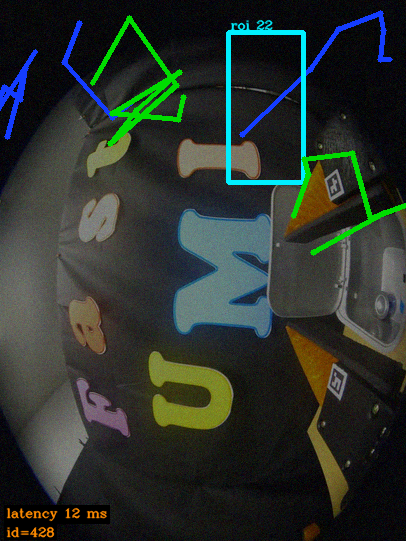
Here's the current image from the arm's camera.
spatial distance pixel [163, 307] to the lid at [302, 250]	397 mm
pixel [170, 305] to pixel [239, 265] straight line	227 mm
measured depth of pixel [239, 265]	453 mm
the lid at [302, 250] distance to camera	207 mm
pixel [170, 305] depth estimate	473 mm
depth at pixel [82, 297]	524 mm
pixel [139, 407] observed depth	450 mm
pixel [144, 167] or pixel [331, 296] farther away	pixel [144, 167]
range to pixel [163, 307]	475 mm
